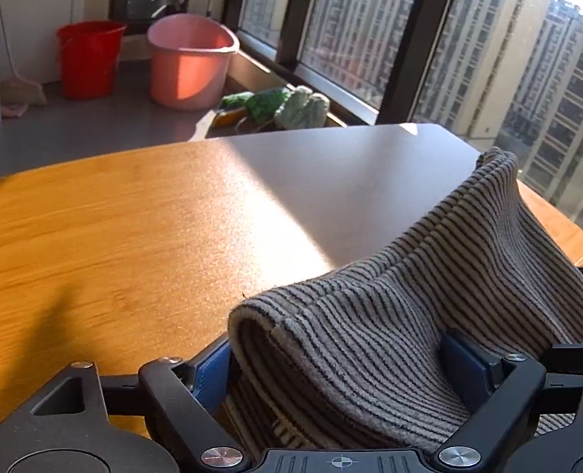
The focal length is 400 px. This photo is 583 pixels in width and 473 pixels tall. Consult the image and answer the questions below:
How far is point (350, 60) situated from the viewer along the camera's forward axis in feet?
4.667

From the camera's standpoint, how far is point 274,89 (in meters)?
1.525

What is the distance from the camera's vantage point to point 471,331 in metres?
0.139

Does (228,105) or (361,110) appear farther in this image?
(228,105)

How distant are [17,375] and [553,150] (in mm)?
1117

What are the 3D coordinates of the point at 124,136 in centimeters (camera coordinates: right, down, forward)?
(-65.5, -38.7, 144.0)

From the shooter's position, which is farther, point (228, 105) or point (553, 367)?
point (228, 105)

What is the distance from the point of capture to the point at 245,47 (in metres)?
1.885

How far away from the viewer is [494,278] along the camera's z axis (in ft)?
0.472

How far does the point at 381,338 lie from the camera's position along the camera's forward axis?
0.406 feet

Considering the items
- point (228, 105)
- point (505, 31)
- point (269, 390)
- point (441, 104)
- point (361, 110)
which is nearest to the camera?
point (269, 390)

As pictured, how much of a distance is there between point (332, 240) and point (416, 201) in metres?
0.104

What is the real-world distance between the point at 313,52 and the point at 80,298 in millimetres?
1638

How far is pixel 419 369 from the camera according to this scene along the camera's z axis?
123 mm

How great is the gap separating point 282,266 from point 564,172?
37.64 inches

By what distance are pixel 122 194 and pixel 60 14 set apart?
2.000m

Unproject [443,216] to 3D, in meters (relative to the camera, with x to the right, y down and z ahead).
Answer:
(0.060, -0.008, 0.151)

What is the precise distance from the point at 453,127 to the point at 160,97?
1253mm

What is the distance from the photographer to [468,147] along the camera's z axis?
46.5 cm

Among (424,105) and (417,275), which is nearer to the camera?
(417,275)

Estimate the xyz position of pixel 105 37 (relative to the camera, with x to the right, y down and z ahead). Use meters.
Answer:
(-0.856, -0.880, 1.509)

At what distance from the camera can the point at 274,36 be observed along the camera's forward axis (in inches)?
71.70

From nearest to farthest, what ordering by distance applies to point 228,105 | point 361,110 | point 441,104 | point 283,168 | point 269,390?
point 269,390
point 283,168
point 441,104
point 361,110
point 228,105
